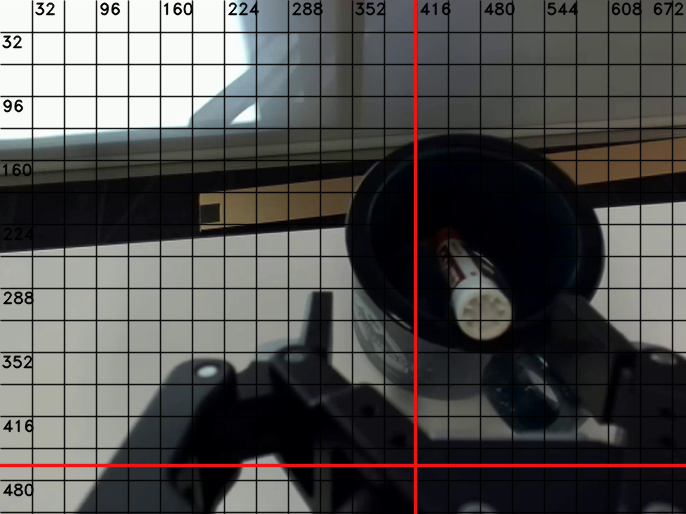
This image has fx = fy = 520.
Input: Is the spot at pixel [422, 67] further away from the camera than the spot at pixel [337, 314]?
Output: Yes
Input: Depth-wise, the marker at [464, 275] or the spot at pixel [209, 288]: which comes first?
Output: The marker at [464, 275]
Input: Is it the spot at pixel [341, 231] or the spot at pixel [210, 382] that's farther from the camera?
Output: The spot at pixel [341, 231]
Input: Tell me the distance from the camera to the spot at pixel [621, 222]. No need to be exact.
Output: 32 cm
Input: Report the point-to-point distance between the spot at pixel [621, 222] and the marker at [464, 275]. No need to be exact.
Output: 18 cm
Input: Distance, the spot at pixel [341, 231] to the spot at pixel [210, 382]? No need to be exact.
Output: 21 cm
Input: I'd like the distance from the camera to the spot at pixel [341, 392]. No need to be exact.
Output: 10 cm
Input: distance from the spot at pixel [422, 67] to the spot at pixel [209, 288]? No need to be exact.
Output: 96 cm
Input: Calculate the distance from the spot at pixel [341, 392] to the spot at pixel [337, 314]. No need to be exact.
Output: 19 cm
